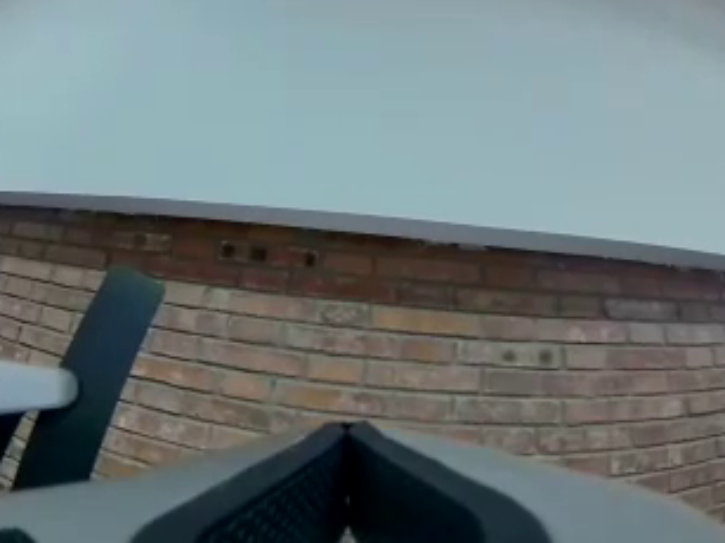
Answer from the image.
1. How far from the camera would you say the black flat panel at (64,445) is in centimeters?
17.4
